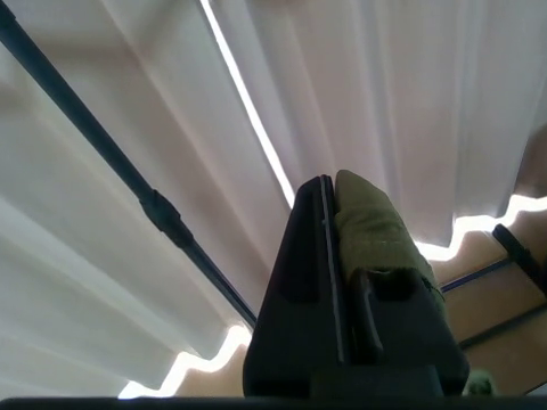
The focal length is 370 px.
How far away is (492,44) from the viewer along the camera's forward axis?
1.966 feet

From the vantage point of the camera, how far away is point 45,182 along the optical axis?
1.847ft

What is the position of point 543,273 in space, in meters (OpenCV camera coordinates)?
(0.742, 0.190, 0.951)

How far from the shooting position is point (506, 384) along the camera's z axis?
34.12 inches

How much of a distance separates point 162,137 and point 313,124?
0.792 ft

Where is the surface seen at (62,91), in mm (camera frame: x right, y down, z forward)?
(-151, -82, 276)

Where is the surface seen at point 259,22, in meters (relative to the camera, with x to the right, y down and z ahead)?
(-0.017, -0.222, 0.447)

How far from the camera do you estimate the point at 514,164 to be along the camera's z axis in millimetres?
870

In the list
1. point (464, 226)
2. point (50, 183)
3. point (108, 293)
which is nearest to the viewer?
point (50, 183)

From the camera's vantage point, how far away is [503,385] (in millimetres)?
868

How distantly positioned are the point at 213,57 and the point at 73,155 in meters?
0.257

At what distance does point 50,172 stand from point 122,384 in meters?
0.816

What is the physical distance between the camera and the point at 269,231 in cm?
79.1

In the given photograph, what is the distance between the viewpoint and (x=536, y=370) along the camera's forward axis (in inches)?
33.94

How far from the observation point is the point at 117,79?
482 millimetres

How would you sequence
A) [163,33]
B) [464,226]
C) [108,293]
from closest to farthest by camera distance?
[163,33] → [108,293] → [464,226]

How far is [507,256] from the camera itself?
104.8 centimetres

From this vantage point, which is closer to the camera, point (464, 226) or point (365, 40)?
point (365, 40)

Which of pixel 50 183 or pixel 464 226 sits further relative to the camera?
pixel 464 226

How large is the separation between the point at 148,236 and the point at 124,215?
7.4 centimetres

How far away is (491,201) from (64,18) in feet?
3.317

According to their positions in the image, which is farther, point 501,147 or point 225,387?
point 225,387

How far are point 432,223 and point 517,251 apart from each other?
1.051 feet
